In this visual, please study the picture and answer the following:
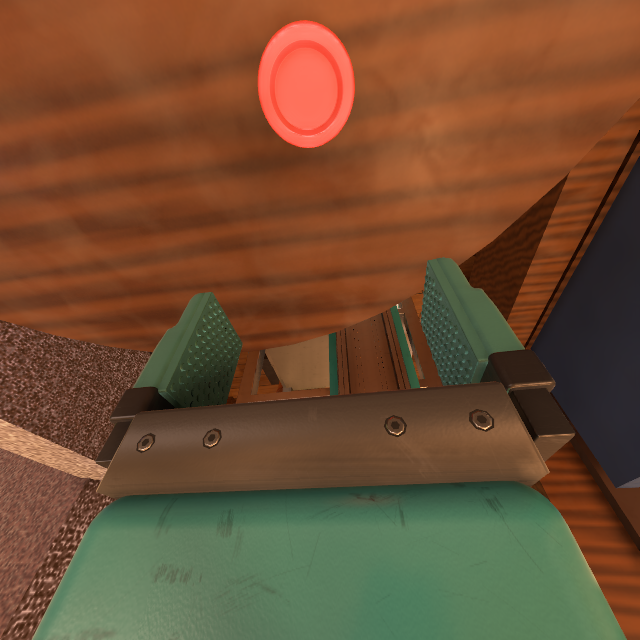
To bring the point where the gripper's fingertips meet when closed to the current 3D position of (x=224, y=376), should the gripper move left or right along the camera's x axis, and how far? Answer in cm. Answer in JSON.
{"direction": "left", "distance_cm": 4.5}

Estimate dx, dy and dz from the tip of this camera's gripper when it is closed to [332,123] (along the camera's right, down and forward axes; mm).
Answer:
(5, -81, -11)

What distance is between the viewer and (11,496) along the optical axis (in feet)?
2.046

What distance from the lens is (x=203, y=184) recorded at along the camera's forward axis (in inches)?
7.51

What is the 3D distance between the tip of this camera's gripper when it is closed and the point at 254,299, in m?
0.150

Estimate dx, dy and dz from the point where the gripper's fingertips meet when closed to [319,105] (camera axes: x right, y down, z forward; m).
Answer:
(-0.001, -0.087, -0.014)

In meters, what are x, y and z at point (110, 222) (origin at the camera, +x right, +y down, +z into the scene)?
(-0.163, -0.076, 0.211)

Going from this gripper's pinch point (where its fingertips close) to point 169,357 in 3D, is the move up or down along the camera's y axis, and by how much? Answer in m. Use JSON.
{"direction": "down", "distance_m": 0.019}

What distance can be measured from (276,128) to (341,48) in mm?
38

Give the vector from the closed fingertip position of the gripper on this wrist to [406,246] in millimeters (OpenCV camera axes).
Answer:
(71, -55, 92)

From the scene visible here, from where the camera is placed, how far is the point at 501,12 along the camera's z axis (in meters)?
0.133

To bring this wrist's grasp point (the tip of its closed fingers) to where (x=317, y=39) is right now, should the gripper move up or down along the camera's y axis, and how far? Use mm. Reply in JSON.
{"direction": "up", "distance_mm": 99}

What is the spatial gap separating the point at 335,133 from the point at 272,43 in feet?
0.124

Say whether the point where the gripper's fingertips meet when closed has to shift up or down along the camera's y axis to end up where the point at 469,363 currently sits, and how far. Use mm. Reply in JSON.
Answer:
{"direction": "down", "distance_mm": 19}

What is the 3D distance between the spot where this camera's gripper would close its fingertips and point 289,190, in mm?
109

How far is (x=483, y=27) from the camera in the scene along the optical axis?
5.39 inches

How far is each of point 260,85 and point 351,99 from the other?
0.038m

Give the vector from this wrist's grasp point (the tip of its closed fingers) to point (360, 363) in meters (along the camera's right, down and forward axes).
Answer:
(0.108, 0.123, 0.597)

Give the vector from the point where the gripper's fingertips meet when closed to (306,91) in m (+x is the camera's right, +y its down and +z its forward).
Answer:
(-0.006, -0.090, -0.018)

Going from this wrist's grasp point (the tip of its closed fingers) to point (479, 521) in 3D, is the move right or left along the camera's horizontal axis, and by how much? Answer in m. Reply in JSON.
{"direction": "right", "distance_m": 0.026}
